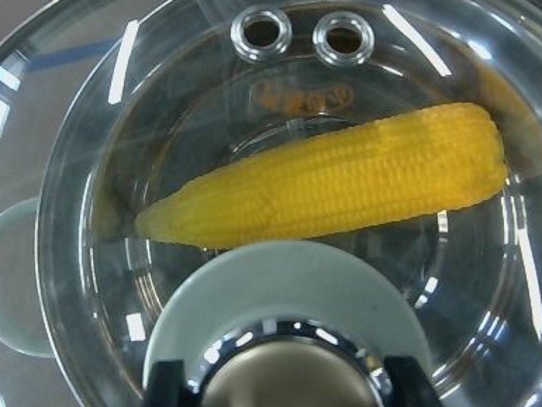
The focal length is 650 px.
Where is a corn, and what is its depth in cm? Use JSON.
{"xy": [425, 161], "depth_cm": 28.9}
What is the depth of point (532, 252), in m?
0.263
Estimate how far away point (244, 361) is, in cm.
14.1
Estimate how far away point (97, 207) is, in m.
0.261
